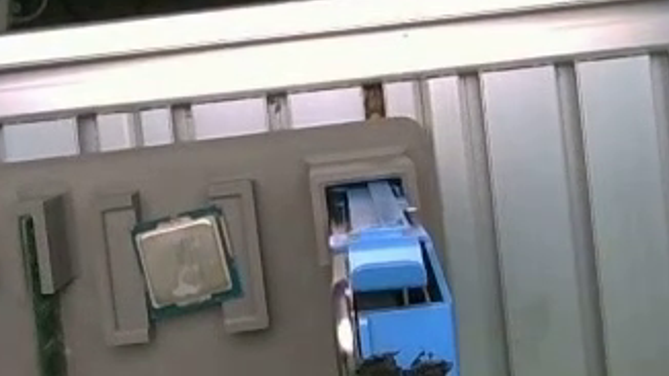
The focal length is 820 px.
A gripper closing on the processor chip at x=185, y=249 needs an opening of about 0.04 m.
